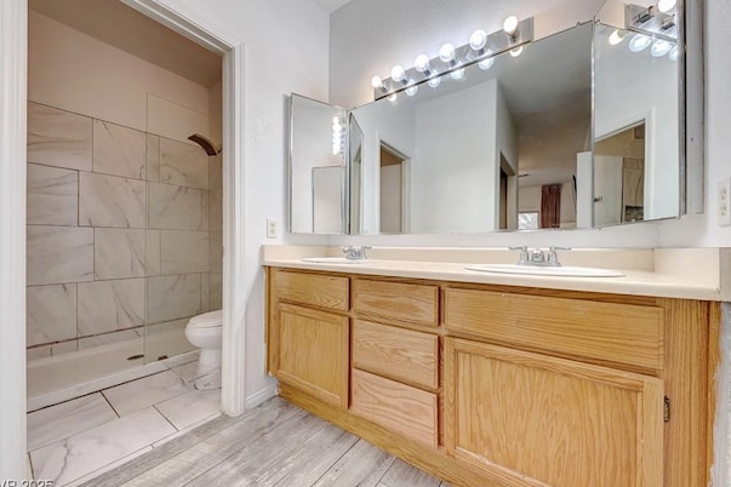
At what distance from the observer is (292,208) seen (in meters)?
1.86

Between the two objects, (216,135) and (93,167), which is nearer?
(93,167)

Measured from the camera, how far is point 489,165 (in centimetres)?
145

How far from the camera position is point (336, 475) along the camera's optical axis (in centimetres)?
116

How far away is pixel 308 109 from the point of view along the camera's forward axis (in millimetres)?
1910

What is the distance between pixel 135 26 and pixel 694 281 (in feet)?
10.4

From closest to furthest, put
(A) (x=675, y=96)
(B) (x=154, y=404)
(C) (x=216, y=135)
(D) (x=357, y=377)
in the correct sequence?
1. (A) (x=675, y=96)
2. (D) (x=357, y=377)
3. (B) (x=154, y=404)
4. (C) (x=216, y=135)

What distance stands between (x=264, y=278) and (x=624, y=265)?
1.68 meters

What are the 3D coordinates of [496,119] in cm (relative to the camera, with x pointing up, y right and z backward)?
(61, 65, -145)

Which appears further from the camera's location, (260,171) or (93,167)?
(93,167)

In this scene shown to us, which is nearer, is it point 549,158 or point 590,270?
point 590,270

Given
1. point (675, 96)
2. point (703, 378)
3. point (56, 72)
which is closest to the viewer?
point (703, 378)

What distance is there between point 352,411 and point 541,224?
1.18m

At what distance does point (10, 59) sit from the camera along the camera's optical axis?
0.95 meters

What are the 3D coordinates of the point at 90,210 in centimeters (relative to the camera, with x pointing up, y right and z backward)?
(25, -204, -225)

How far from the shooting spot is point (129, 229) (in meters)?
2.44

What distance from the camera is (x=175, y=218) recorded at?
272cm

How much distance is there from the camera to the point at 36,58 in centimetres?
199

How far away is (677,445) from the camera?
2.21 feet

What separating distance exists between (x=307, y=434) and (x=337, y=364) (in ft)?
1.25

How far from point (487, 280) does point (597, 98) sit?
0.94 meters

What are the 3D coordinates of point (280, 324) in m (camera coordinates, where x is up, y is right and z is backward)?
(-0.44, -0.46, -1.64)

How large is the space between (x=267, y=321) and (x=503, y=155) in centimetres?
153
